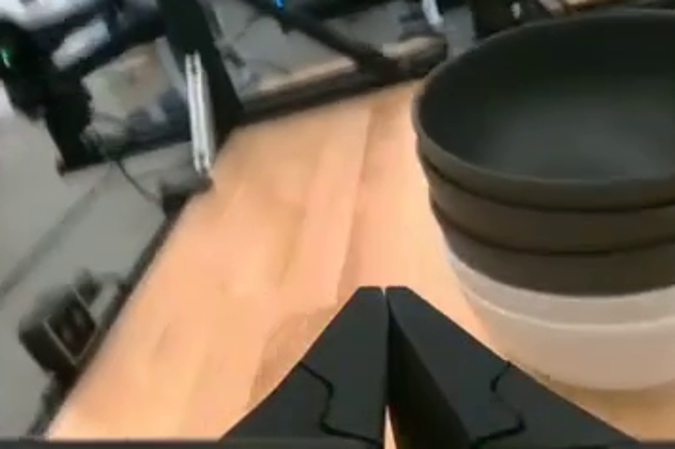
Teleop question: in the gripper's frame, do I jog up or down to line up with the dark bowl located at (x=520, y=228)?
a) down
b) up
a
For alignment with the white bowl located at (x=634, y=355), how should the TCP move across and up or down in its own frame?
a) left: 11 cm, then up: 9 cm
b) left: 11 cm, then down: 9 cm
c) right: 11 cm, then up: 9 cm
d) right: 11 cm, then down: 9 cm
d
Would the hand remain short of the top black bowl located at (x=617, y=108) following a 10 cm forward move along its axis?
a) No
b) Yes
b
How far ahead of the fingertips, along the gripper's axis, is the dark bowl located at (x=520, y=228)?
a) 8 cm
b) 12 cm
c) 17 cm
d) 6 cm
b
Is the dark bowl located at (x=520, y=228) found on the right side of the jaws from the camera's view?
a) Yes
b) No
a
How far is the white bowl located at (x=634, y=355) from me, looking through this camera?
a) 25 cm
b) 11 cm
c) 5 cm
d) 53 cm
a
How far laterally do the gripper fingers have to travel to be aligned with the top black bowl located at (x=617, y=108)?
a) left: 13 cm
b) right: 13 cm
b
